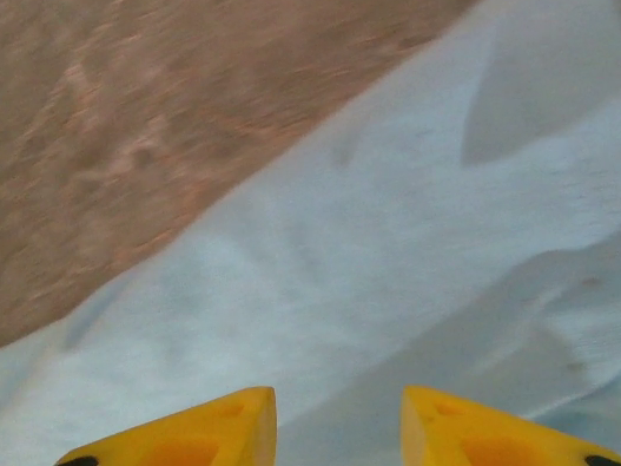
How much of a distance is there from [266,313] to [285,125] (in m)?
0.054

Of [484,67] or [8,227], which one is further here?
[8,227]

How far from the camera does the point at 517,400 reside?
0.118m

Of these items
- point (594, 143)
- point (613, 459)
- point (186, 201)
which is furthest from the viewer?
point (186, 201)

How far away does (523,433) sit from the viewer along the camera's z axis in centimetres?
6.8

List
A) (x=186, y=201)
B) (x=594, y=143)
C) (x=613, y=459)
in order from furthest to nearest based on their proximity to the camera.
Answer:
(x=186, y=201)
(x=594, y=143)
(x=613, y=459)

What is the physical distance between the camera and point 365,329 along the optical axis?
5.01 inches

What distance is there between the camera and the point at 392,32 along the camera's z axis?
0.383 ft

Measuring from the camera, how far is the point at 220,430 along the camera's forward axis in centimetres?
7.2

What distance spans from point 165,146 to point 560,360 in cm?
12.4

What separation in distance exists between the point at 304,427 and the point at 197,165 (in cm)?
8.3

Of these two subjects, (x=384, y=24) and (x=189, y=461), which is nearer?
(x=189, y=461)

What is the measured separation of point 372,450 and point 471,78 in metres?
0.104

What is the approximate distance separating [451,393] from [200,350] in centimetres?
7.5

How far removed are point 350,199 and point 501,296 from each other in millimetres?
47

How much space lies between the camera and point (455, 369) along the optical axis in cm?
12.2

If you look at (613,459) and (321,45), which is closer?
(613,459)

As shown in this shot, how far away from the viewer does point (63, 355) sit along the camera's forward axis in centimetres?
15.5

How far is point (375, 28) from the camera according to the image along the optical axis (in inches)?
4.64

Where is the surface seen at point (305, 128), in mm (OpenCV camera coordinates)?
(-1, -29, 126)

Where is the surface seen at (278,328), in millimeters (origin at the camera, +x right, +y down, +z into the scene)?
(-9, 28, 134)

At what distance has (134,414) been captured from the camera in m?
0.152

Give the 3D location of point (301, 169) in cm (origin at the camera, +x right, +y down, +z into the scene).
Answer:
(-0.2, -1.8, 12.8)
